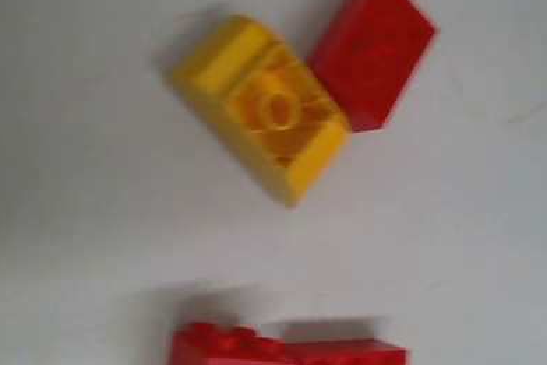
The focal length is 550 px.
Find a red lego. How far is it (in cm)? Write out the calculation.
Location: (366, 58)
Edges: (330, 27), (408, 78)
Apparent size = sqrt((408 - 330)^2 + (78 - 27)^2) = 93 px
Physical size: about 3.5 cm
Depth = focal length * physical size / apparent size = 550 * 3.5 / 93 = 20.7 cm
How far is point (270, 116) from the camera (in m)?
0.181
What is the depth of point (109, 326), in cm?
17.8
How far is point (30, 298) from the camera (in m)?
0.167
